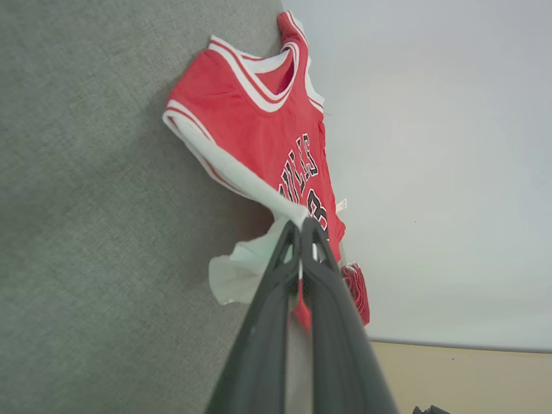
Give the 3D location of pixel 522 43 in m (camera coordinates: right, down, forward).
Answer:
(0.470, -0.314, 0.483)

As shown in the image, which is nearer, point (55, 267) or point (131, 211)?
point (55, 267)

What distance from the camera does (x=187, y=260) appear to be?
8.35 inches

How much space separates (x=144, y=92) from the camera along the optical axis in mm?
183

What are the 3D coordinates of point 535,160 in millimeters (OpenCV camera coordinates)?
(629, -115, 611)

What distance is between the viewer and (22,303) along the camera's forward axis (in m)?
0.126

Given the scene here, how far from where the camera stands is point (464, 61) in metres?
0.525

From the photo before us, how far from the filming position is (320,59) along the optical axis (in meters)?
0.577

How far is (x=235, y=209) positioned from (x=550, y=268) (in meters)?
1.090

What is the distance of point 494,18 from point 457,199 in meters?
0.427

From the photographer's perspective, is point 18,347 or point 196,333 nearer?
point 18,347

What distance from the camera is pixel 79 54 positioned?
0.149m

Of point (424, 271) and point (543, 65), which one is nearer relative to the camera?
point (543, 65)

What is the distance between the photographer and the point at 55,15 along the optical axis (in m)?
0.139

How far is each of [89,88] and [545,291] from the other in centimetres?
131.6

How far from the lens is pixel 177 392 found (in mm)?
202

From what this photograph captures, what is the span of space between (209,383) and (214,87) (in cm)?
24.5
